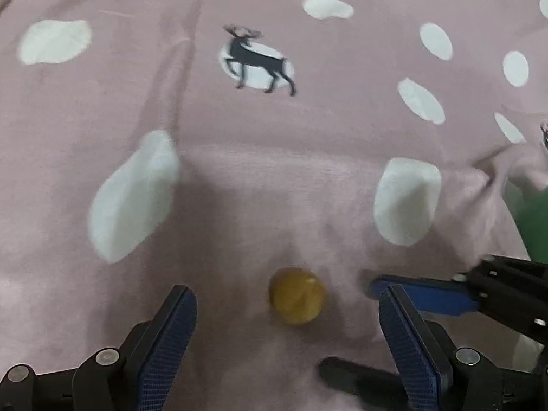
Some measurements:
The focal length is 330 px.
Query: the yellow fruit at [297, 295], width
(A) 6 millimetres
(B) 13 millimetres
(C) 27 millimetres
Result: C
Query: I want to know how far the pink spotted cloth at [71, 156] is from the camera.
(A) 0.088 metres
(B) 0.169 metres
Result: B
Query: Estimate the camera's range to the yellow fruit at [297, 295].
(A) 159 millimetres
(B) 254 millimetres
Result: A
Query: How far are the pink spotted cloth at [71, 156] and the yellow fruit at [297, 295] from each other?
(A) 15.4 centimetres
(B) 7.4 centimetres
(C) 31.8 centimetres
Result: A
